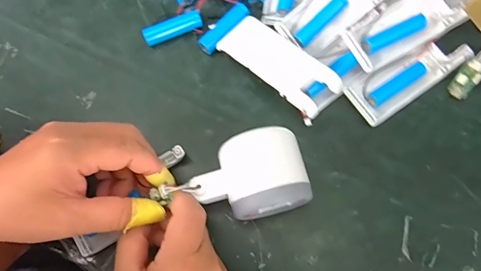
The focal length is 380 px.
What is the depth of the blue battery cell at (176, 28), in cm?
33.1
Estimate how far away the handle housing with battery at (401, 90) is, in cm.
31.5
